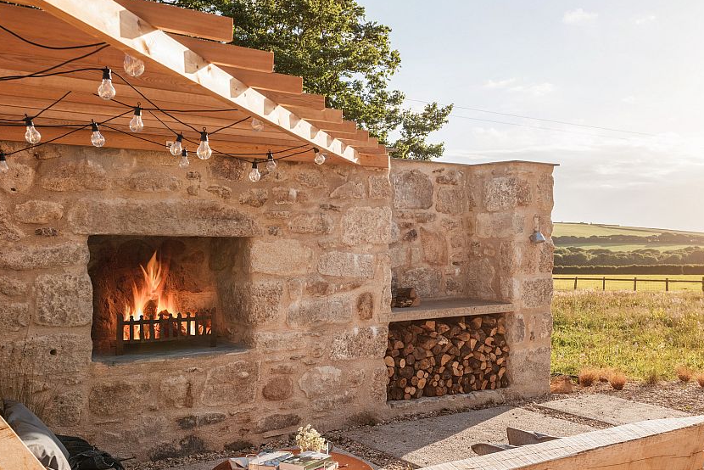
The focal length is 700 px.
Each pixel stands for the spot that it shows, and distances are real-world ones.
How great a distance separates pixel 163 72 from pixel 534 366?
489 centimetres

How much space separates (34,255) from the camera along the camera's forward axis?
415 centimetres

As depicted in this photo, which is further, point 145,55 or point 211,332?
point 211,332

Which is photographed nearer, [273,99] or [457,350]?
[273,99]

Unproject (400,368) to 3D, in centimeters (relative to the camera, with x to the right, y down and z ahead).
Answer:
(41, 112, 581)

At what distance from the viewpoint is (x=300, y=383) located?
5.09m

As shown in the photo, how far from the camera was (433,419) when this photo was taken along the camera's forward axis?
5.65 m

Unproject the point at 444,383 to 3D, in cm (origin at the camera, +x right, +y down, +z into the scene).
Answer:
(80, 129, 599)

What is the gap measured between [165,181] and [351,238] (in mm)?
1484

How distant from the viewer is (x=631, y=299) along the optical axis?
56.9 feet

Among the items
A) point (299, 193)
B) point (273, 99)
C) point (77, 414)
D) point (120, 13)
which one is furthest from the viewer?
point (299, 193)

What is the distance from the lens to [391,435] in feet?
16.9

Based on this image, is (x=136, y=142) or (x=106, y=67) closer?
(x=106, y=67)

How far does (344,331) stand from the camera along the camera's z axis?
17.4ft

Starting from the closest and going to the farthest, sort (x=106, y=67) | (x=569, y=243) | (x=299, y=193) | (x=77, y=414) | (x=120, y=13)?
(x=120, y=13) < (x=106, y=67) < (x=77, y=414) < (x=299, y=193) < (x=569, y=243)

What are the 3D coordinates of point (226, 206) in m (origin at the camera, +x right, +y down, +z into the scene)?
(-0.85, -0.19, 4.77)

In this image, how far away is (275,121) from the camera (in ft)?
11.2

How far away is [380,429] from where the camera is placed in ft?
17.4

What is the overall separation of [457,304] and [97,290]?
9.67 ft

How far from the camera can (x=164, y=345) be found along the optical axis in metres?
4.96

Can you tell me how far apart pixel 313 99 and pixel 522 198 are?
325 cm

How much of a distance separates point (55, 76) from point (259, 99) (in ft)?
2.77

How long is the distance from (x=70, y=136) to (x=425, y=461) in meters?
2.99
